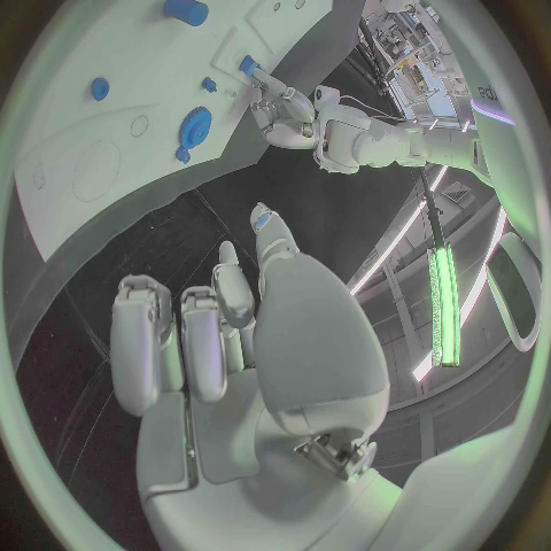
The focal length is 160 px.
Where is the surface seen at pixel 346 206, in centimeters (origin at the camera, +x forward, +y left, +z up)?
(108.2, -59.4, 43.4)

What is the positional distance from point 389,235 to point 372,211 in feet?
7.245

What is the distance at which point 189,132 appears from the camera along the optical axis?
0.176 metres

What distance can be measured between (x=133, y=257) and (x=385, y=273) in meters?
3.549

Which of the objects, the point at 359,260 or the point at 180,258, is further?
the point at 359,260

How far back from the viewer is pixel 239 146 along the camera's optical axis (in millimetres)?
408

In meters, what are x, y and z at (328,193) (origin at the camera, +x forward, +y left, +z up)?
(1.039, -0.435, 0.486)

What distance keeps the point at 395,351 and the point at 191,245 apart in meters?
3.131

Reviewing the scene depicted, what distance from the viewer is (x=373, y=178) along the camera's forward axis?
1000 mm

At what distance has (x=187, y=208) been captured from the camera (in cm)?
69.5

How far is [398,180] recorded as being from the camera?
1.009 metres

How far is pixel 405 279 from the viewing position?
7.594ft

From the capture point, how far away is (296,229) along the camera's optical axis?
3.646 ft

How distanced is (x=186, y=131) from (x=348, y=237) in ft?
4.181

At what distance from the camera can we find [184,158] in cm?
20.5

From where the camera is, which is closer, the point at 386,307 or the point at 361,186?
the point at 361,186

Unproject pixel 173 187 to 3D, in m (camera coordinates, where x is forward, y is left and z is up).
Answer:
(0.271, 0.204, 0.149)

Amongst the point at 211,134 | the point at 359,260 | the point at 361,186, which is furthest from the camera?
the point at 359,260

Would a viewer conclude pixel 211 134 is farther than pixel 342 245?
No

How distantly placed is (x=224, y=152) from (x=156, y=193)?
0.211 meters

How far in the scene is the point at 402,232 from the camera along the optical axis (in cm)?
189.8

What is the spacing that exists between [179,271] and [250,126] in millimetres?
608

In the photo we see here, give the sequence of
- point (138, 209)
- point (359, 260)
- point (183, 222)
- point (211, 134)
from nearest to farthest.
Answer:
1. point (138, 209)
2. point (211, 134)
3. point (183, 222)
4. point (359, 260)
